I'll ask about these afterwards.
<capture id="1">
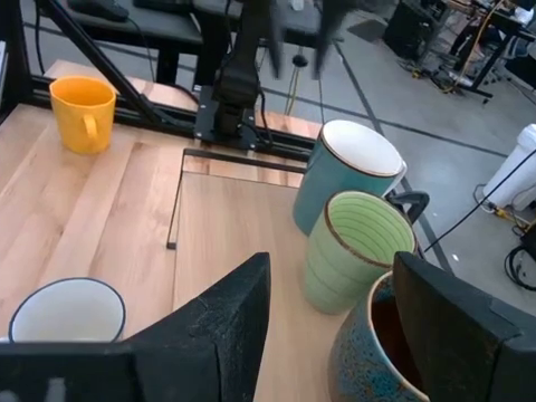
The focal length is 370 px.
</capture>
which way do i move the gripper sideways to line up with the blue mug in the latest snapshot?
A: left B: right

B: right

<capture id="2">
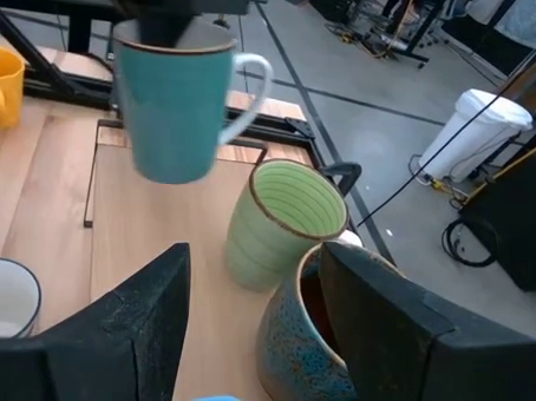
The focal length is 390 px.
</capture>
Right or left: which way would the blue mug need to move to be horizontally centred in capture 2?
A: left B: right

B: right

